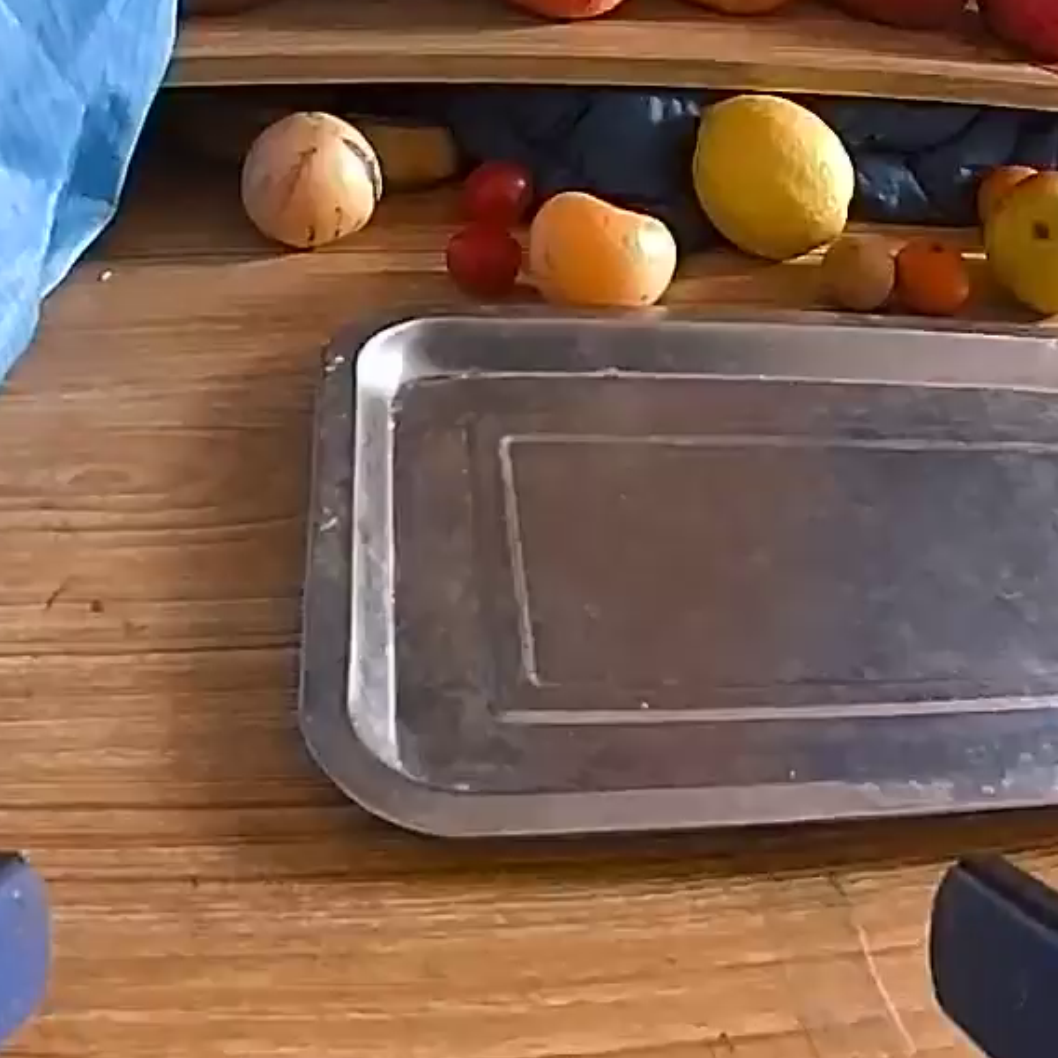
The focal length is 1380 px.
Q1. Does the pale round fruit at pixel [311, 177] have a width below 9 cm? (Y/N)
A1. Y

Q2. Would a person carrying the pale round fruit at pixel [311, 177] over to the orange fruit at pixel [600, 252] have to move it toward the right or the left side of the photo?
A2. right

Q3. Which side of the image would the green-yellow pear move toward on its way to the empty metal tray at pixel [367, 546], the left or the right?
A3. left

Q4. Direction check: does moving the yellow lemon to the green-yellow pear mean going left or right in the image?
A4. right

Q5. In image coordinates, must the orange fruit at pixel [600, 252] move up or down to reach the empty metal tray at pixel [367, 546]?
A5. down

Q6. Assuming the green-yellow pear stays put, should the empty metal tray at pixel [367, 546] be carried down or up in the picture to reach it?
A6. up

Q7. In this gripper camera view, is the yellow lemon narrow enough to fit between fingers that open to 10 cm? (Y/N)
A7. Y

Q8. Compared to the empty metal tray at pixel [367, 546], which way vertically is the pale round fruit at pixel [311, 177] in the image, down or up?
A8. up

